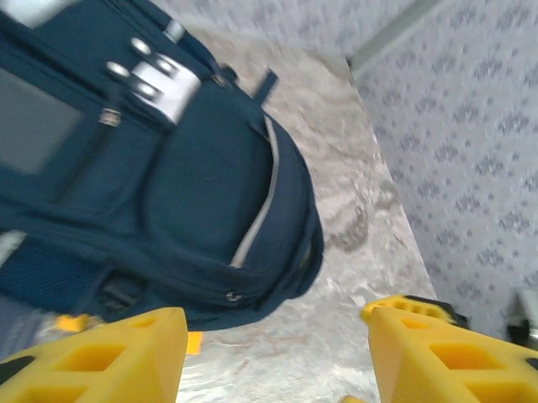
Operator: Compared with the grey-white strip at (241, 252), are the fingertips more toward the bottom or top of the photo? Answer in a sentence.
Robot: The fingertips are closer to the bottom edge than the grey-white strip at (241, 252).
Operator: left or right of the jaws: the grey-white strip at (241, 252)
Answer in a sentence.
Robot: To grasp the grey-white strip at (241, 252), the jaws have to slide left.
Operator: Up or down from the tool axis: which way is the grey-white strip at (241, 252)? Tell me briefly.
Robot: Shift down.
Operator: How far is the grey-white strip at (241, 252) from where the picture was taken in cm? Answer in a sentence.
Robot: The distance between the camera and the grey-white strip at (241, 252) comes out to 33.1 centimetres.
